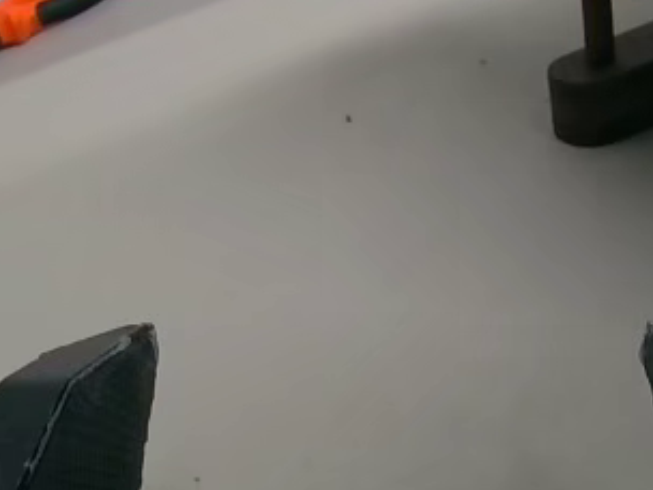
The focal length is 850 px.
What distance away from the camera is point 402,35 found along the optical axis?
0.330 m

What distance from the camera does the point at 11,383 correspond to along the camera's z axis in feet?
0.251

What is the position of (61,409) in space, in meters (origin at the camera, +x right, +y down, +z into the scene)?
(-0.023, 0.014, 0.072)

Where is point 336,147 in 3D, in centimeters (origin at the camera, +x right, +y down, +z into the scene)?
(0.3, -3.0, 26.3)

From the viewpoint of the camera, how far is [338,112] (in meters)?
0.284

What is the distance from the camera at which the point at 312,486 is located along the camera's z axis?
0.470 feet

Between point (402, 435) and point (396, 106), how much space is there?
150mm

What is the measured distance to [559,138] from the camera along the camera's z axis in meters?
0.239

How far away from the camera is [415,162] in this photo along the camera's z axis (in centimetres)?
24.4

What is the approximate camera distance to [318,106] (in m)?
0.291

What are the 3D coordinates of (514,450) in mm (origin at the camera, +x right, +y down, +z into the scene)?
(31, 34, 140)

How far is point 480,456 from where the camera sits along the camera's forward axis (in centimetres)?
14.1

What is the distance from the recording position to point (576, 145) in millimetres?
233
